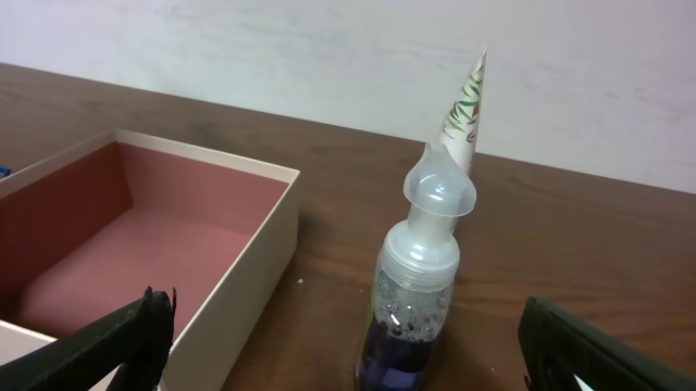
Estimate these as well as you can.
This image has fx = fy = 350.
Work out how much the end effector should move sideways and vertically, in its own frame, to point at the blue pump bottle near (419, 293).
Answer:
Right 4 centimeters, down 5 centimeters
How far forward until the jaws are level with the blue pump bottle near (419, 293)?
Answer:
About 7 centimeters
